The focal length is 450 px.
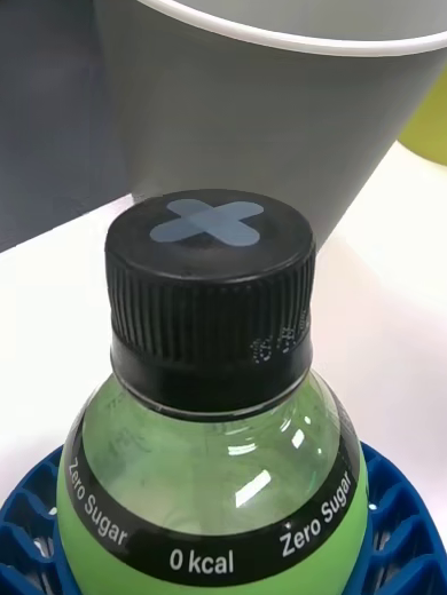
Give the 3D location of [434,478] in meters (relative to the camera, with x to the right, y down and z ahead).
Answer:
(0.146, 0.125, 0.312)

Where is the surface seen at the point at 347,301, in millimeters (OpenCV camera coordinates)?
(105, 3, 381)

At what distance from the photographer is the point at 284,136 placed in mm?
204

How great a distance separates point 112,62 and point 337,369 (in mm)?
258

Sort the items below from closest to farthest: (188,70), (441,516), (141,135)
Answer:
(188,70) < (141,135) < (441,516)

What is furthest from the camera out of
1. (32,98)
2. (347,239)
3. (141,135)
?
(32,98)

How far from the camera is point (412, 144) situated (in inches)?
19.38

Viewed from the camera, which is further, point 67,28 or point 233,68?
point 67,28

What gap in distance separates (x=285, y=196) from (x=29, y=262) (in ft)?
0.75

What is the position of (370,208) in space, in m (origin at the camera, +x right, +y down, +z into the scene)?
(0.144, -0.087, 0.441)

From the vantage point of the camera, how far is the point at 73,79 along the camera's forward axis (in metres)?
1.63

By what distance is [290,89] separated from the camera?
17.8cm

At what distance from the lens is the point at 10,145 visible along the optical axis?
55.92 inches

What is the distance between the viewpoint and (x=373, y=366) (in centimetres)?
35.2

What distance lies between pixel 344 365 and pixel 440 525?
121mm

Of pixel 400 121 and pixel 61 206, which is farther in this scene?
pixel 61 206

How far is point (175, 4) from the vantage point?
161 millimetres

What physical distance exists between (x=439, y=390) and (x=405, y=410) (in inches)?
1.37

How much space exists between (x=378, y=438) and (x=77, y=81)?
5.594ft

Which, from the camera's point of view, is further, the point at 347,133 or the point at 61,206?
the point at 61,206

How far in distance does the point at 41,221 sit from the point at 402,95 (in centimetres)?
125.2

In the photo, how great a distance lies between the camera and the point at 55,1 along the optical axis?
6.116 ft

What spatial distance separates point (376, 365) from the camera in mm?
353
